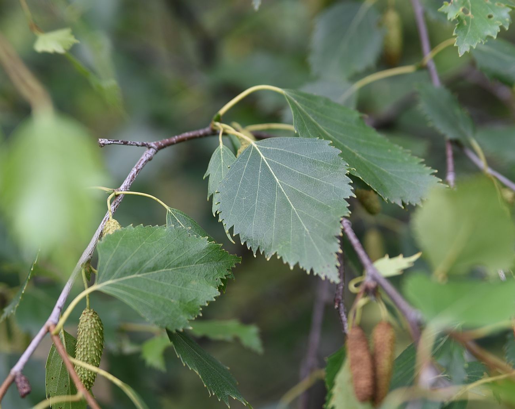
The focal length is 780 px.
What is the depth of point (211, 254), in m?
0.246
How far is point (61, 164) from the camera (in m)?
0.181
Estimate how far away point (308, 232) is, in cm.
23.6
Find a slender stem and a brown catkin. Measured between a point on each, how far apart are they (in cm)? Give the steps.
Slender stem: at (384, 283), depth ≈ 21.4 cm
Brown catkin: at (383, 359), depth ≈ 20.7 cm
Difference across the image ≈ 1.9 cm
Depth difference = 21.4 − 20.7 = 0.7 cm
Straight-line distance = √(difference across the image² + depth difference²) = √(1.9² + 0.7²) = 2.0 cm
